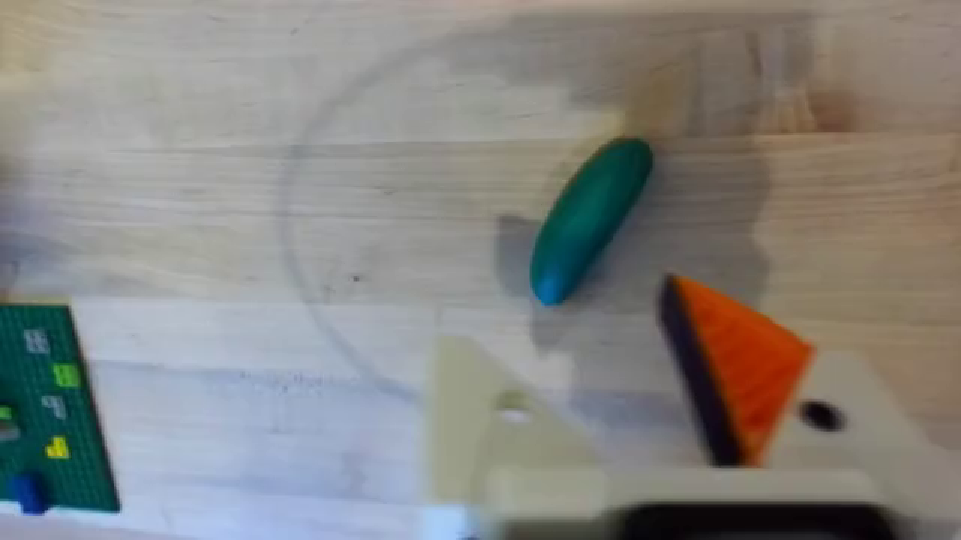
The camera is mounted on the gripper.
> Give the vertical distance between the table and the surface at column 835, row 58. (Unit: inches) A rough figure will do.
0in
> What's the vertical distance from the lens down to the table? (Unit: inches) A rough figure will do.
11in
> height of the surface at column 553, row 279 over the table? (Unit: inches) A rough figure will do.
1in
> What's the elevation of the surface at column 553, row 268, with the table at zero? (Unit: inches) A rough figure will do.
1in
